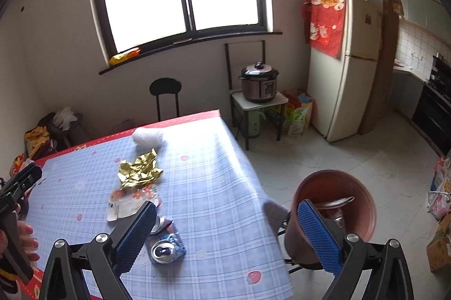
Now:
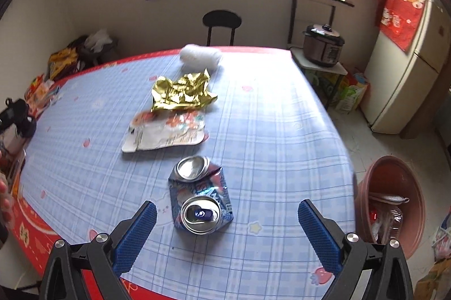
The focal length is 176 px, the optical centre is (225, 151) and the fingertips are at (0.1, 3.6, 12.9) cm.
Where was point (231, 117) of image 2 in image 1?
[175, 183]
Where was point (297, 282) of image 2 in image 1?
[238, 285]
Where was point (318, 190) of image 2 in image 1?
[238, 221]
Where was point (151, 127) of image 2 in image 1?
[124, 201]
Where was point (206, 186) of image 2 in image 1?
[165, 235]
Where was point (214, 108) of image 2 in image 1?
[163, 179]
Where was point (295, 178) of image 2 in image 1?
[222, 217]
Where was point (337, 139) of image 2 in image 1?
[250, 181]
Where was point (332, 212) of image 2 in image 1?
[249, 234]
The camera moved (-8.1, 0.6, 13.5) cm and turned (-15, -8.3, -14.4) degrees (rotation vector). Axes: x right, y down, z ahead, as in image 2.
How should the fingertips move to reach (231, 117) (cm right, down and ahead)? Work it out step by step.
Match in image 1: (175, 183)
Lens distortion: too large to triangulate
Estimated depth: about 32.8 cm
Right of the camera: about 1.1 cm
Down from the camera: about -6.5 cm
Offset = (right, down, depth) - fingertips = (1.1, -6.5, 32.8) - (0.1, 3.6, 12.9) = (1.0, -10.1, 19.9) cm
Between the fingers? no
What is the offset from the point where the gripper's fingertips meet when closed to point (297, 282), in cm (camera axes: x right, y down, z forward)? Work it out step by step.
Match in image 1: (238, 285)
Lens distortion: too large to triangulate
Estimated depth: about 16.2 cm
Right of the camera: about 9.2 cm
Down from the camera: about 16.7 cm
Offset = (right, down, depth) - fingertips = (9.2, 16.7, 16.2) - (0.1, 3.6, 12.9) = (9.1, 13.1, 3.3) cm
Between the fingers? no
